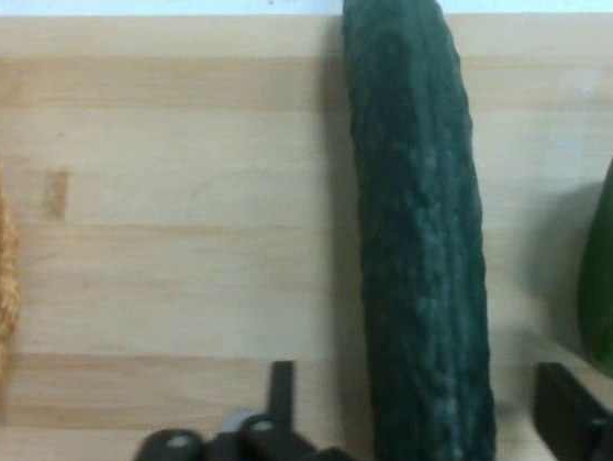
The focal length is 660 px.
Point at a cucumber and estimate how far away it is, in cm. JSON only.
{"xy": [424, 294], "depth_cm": 18.1}
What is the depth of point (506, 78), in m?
0.252
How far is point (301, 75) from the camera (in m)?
0.257
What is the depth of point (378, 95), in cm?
20.4
